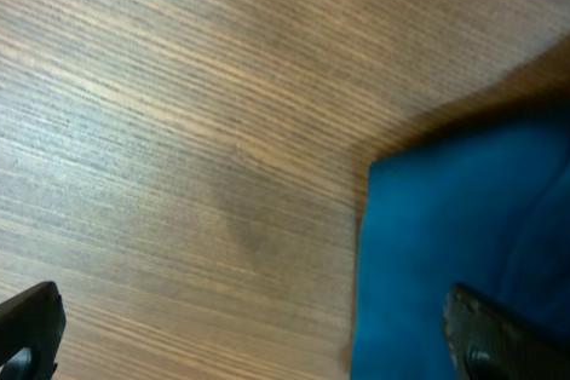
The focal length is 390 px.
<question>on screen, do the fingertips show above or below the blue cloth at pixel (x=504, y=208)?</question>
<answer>below</answer>
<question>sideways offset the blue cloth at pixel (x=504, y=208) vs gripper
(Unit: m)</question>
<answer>0.104 meters to the right</answer>
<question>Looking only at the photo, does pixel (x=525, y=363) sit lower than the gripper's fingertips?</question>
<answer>yes</answer>
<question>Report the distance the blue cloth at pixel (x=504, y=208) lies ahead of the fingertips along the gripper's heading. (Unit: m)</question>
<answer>0.066 meters</answer>
